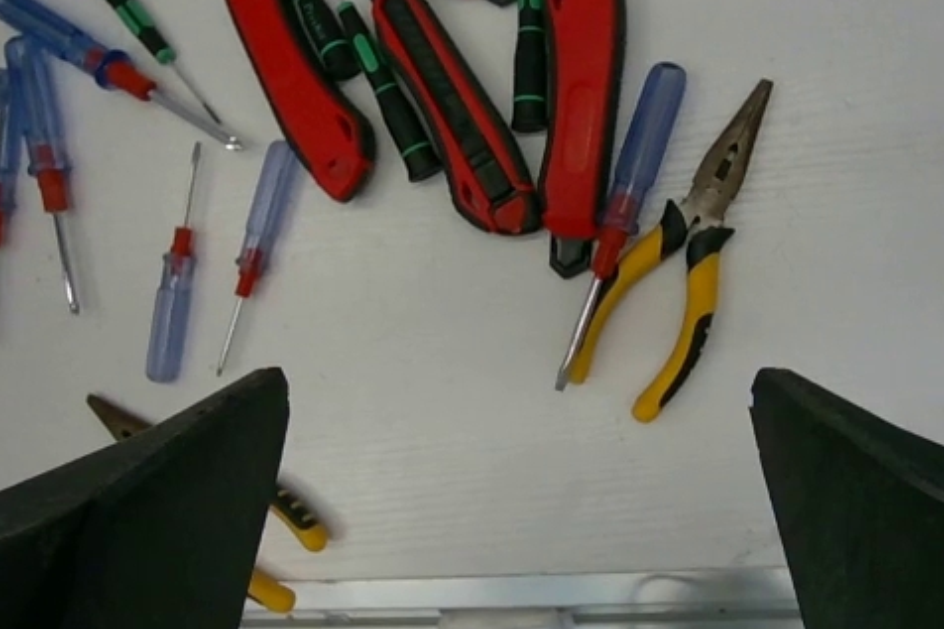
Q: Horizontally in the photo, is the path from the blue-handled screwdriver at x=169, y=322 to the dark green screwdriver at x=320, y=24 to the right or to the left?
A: right
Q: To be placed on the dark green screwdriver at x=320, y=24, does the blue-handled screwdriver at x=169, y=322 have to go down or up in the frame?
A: up
